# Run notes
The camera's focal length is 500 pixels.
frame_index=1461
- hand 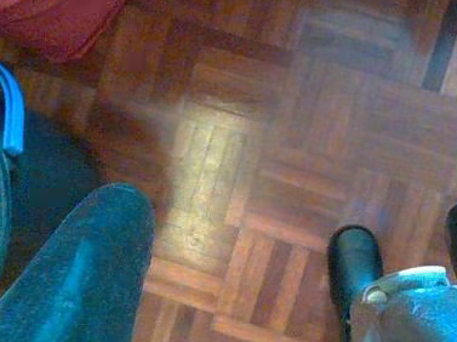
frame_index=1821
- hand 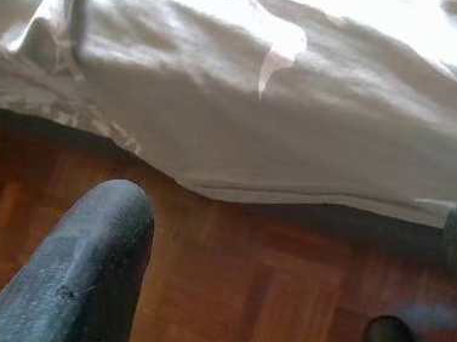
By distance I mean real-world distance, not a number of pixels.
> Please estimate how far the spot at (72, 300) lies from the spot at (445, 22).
approx. 27.6 cm
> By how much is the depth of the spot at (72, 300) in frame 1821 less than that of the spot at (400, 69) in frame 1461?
56.2 cm
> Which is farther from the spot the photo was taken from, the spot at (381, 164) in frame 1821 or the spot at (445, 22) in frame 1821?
the spot at (381, 164) in frame 1821
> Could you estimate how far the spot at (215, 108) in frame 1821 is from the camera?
approx. 34.0 cm
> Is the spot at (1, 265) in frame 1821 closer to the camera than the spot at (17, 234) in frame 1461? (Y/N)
N
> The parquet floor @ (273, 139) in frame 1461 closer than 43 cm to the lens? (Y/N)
N
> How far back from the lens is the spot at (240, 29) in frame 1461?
approx. 65.7 cm
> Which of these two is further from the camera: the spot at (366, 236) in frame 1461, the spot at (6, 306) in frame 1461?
the spot at (366, 236) in frame 1461
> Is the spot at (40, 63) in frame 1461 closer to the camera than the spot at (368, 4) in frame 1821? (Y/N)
N
